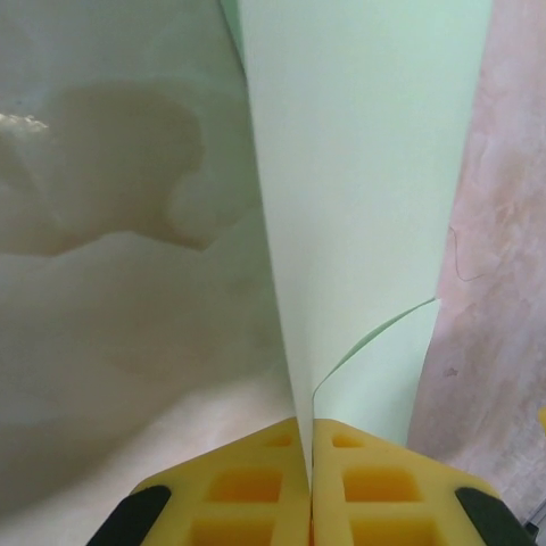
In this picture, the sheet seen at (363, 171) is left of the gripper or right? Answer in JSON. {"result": "right"}
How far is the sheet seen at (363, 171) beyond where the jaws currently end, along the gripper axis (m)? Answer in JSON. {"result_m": 0.042}
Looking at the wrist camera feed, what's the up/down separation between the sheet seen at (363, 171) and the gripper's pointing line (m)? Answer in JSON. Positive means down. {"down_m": -0.047}
